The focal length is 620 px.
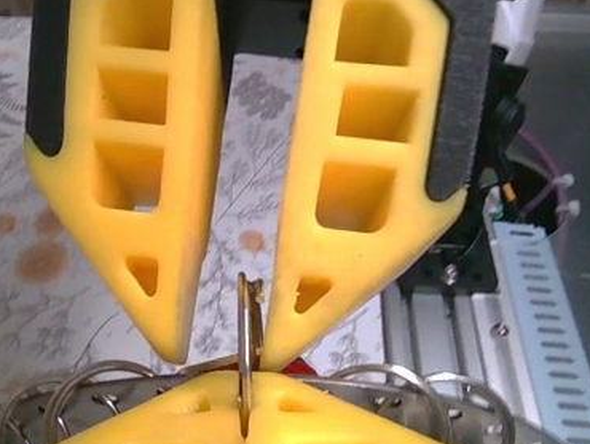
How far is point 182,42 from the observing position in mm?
90

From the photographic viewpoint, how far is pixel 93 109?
90 mm

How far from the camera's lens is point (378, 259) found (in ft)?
0.30

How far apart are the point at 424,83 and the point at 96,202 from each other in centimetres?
5.1

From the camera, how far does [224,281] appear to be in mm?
462

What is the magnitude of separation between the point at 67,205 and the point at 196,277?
0.03m

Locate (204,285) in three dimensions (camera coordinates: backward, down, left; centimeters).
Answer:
(-45.9, 4.6, 6.7)

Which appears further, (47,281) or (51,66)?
(47,281)

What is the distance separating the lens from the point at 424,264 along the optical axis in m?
0.47

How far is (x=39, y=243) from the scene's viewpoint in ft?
1.56

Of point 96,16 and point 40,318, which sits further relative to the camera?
point 40,318

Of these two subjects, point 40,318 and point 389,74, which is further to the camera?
point 40,318

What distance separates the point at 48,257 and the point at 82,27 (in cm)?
41.3

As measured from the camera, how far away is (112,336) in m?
0.43

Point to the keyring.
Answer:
(249, 318)

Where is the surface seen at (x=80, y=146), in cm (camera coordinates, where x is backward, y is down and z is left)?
(-9.0, -1.1, 3.2)

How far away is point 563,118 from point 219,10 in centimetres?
56.2

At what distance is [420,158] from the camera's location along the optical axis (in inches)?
3.59
